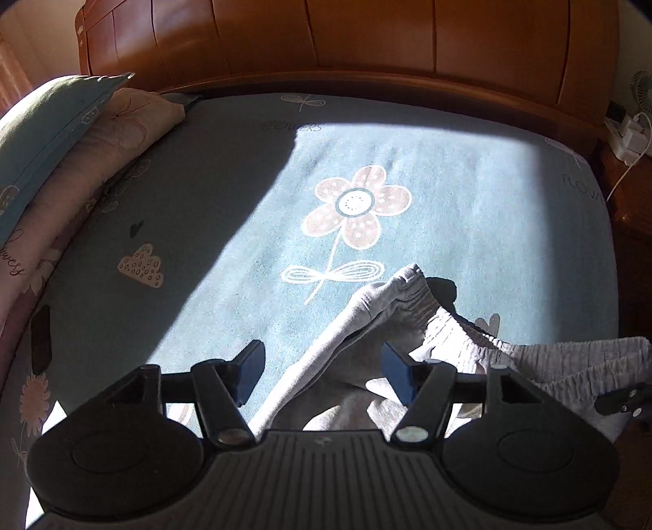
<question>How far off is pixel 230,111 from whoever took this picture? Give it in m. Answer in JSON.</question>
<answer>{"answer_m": 0.64}</answer>
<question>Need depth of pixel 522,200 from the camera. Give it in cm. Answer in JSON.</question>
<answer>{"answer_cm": 38}</answer>
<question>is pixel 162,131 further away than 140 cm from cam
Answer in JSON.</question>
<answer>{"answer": false}</answer>
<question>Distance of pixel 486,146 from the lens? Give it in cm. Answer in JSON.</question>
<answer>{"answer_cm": 44}</answer>
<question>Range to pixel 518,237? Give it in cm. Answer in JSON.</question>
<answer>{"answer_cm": 35}</answer>
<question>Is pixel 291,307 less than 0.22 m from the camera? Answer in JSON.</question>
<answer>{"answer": false}</answer>
